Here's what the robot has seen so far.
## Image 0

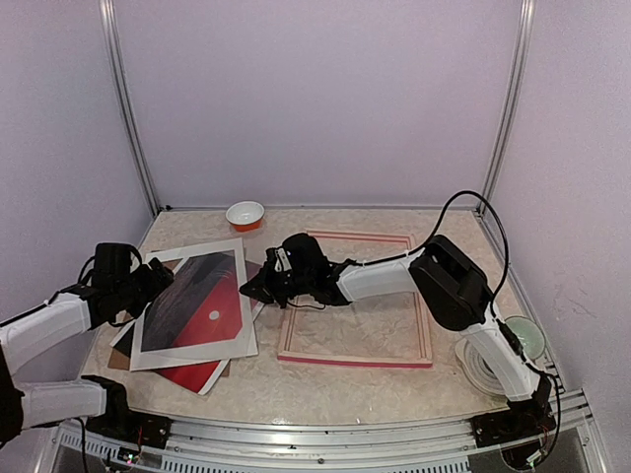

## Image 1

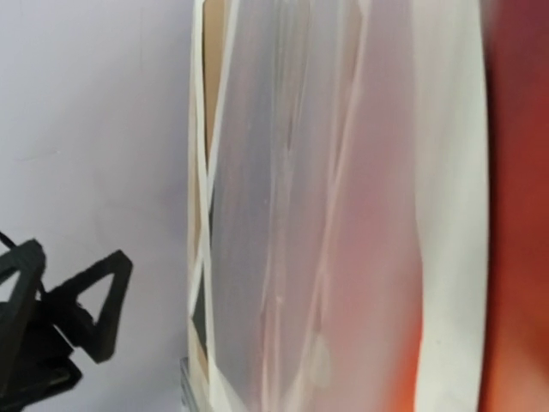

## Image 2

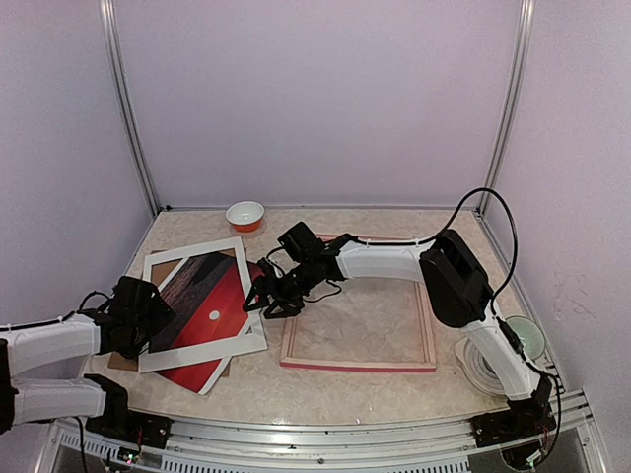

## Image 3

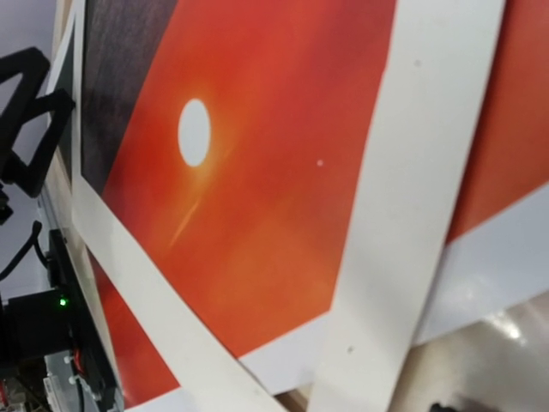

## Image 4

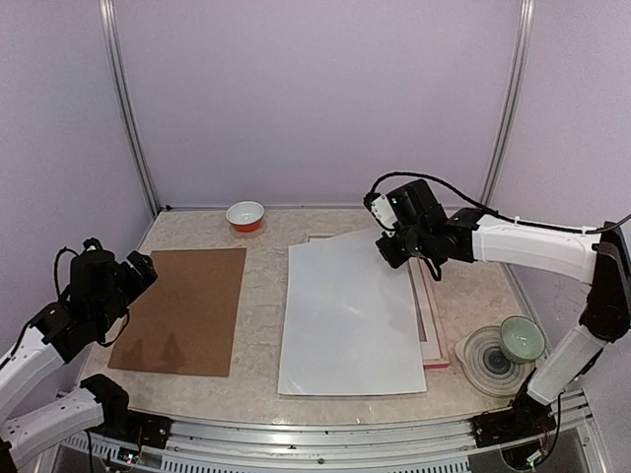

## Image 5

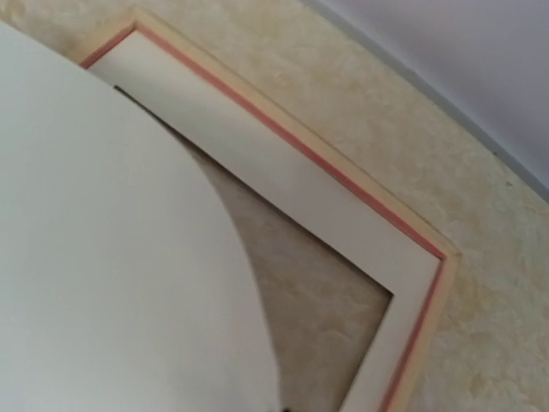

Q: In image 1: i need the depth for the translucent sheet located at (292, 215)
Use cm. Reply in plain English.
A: Somewhere near 20.6 centimetres.
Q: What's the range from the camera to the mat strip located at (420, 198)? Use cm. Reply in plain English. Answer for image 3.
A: Roughly 9.0 centimetres from the viewpoint.
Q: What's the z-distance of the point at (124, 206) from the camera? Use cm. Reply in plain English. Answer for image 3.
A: It's 24.1 centimetres away.
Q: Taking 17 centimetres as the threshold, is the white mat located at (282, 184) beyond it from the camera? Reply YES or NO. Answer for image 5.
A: YES.
